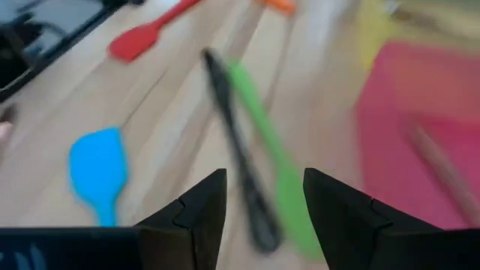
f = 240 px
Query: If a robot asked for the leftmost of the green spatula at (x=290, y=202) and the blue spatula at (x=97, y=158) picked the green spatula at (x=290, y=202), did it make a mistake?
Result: Yes.
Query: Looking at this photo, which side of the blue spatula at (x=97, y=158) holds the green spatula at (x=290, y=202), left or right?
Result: Right.
